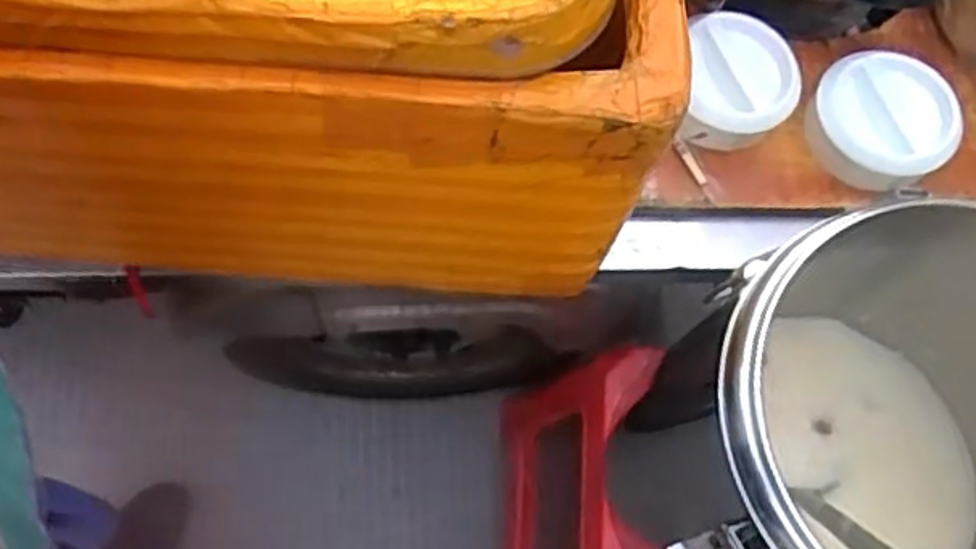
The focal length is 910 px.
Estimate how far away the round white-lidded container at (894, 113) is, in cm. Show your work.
Edge pixels: (804, 125), (964, 125)
Physical span: about 14.6 cm
Span in the image = 964 - 804 = 160 px
Distance = focal length * physical span / span in the image = 910 * 14.6 / 160 = 83.0 cm
